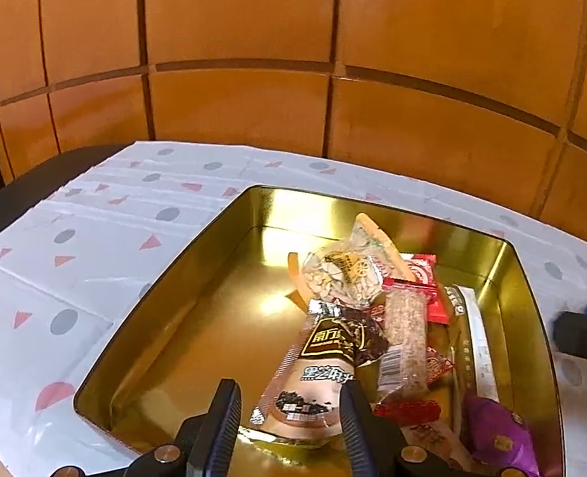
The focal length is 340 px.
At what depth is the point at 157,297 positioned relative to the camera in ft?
0.725

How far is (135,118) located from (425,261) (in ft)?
2.128

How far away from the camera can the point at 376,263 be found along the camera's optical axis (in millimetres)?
274

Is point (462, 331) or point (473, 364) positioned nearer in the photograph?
point (473, 364)

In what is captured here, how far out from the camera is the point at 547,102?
1.275 feet

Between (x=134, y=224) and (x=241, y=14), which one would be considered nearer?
(x=134, y=224)

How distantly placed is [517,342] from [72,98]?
96.4cm

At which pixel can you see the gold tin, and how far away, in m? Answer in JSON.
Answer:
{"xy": [164, 310], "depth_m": 0.232}

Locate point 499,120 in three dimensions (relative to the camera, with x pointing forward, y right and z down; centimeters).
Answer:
(43.9, 31.3, -19.6)

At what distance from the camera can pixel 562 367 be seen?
223mm

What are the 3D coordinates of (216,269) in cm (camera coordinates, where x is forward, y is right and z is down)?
(30.2, -6.9, 2.7)

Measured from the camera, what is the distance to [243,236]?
1.132 ft

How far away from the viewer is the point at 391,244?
28.3cm

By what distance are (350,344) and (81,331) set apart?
22.1cm

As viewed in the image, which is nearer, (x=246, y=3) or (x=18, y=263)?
(x=18, y=263)

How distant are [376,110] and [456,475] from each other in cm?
52.7

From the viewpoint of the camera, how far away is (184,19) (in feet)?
1.683

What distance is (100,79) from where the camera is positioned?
24.75 inches
